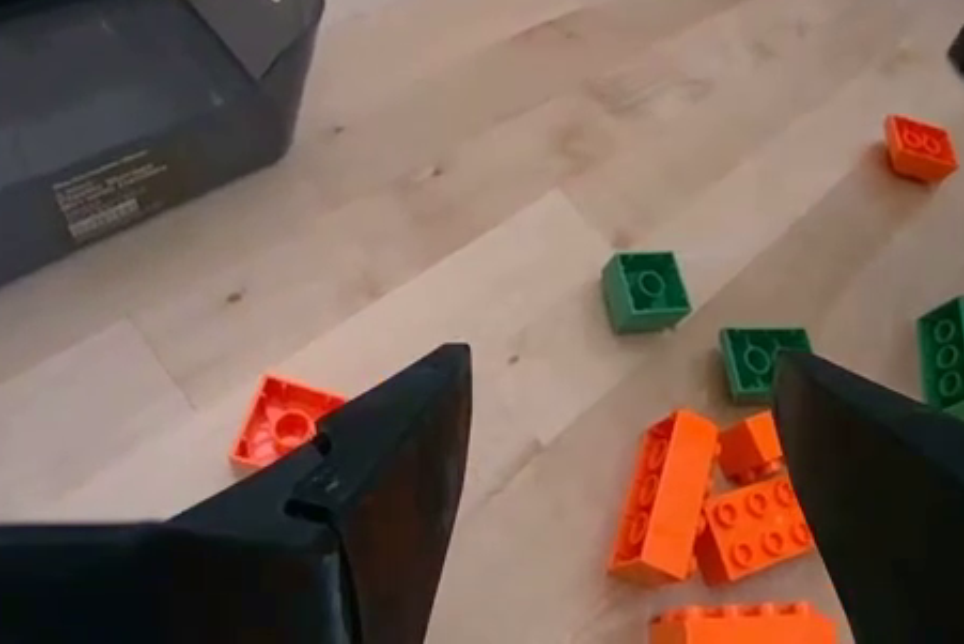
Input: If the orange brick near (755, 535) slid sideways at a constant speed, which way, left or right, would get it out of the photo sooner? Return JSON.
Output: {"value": "right"}
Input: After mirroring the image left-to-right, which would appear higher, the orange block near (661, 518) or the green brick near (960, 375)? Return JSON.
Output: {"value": "the green brick"}
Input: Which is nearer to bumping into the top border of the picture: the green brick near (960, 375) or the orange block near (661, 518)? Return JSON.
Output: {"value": "the green brick"}
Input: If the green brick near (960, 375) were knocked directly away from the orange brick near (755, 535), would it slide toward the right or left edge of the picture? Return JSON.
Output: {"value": "right"}
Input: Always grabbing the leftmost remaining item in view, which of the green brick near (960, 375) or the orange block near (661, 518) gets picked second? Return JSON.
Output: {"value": "the green brick"}
